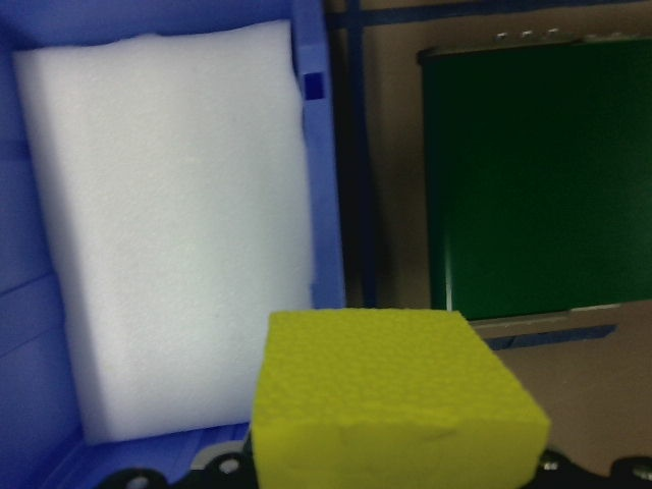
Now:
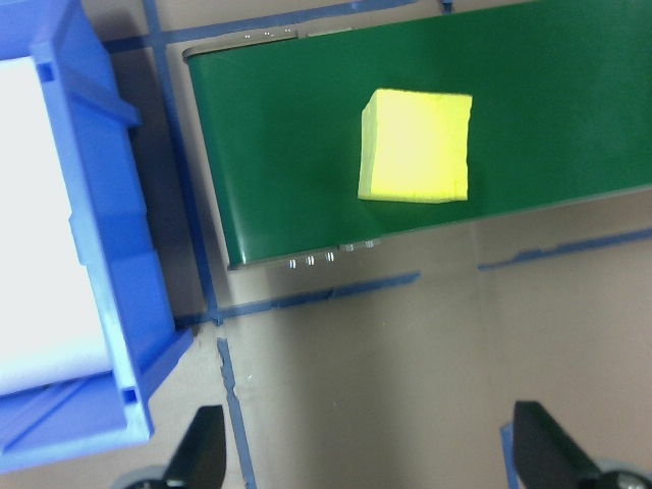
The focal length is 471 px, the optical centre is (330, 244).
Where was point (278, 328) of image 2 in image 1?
hidden
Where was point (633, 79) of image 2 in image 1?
out of view
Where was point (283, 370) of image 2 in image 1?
hidden
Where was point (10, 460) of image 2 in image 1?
out of view
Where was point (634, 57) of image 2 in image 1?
out of view
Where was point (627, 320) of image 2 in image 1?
out of view
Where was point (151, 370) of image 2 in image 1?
hidden
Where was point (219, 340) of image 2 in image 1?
hidden
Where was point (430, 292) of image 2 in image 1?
[624, 351]
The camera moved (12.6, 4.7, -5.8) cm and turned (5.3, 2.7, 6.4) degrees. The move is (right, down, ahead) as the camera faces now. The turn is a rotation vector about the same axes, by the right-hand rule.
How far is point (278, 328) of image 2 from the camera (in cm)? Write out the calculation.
Same point in image 1: hidden, so can't triangulate
Estimated depth ≈ 41.0 cm
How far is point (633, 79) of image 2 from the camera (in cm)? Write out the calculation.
Same point in image 1: out of view, so can't triangulate
Estimated depth ≈ 33.6 cm
